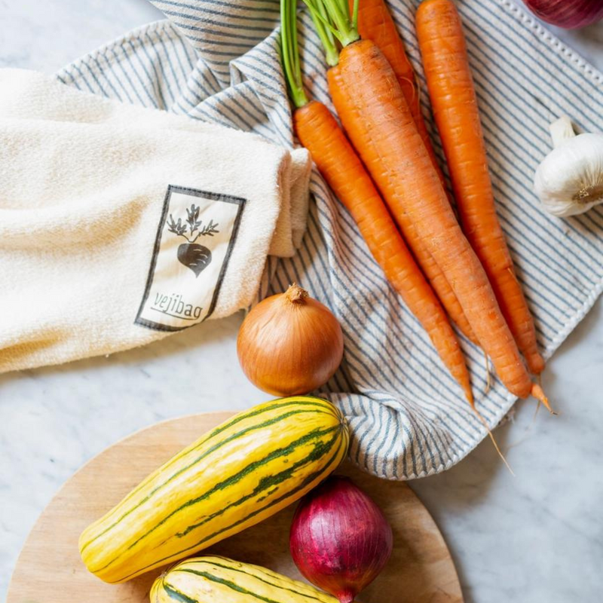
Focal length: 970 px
What's the minimum gripper opening that fits around the yellow onion near (289,344)? Give it in m. No need to be exact.
=> 0.07m
need width of the striped yellow squash near (219,486)
Give it in m. No need to be exact.
=> 0.06m
To grasp the fabric label tag, what opening width is needed? Give it in m. No need to be exact.
=> 0.05m
For the orange carrot near (419,196), is its width over 0.06m?
=> No
